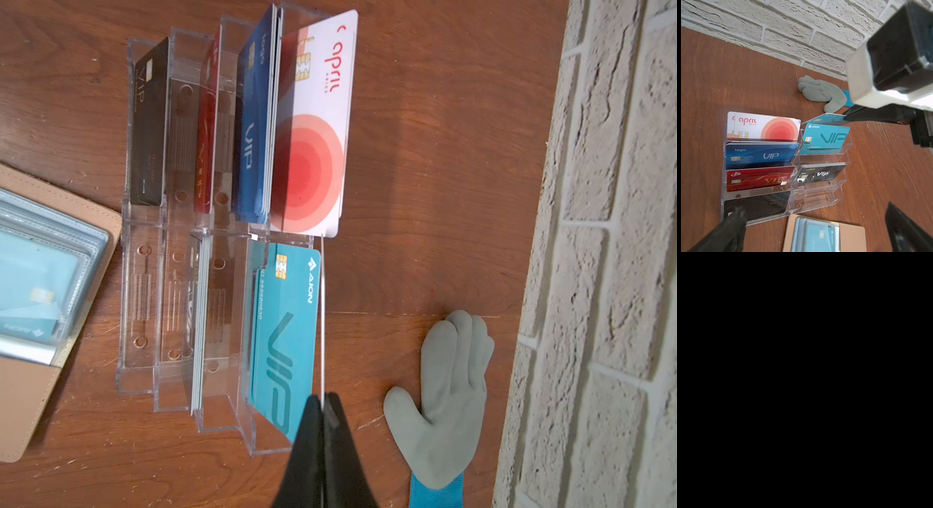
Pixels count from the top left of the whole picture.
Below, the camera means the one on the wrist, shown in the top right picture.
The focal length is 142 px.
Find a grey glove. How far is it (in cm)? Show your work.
Pixel: (819, 90)
Edges: (801, 77), (842, 106)
Apparent size = sqrt((842 - 801)^2 + (106 - 77)^2) = 50 px
Physical size ≈ 15.3 cm
Depth = focal length * physical size / apparent size = 142 * 15.3 / 50 = 43.5 cm
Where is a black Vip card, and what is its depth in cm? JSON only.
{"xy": [821, 174], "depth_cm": 25.3}
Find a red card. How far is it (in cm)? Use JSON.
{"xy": [758, 178], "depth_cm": 20.0}
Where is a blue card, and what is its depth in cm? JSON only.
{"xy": [760, 155], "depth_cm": 19.4}
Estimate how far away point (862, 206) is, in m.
0.322
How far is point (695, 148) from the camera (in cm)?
23.1
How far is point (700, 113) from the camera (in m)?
0.262
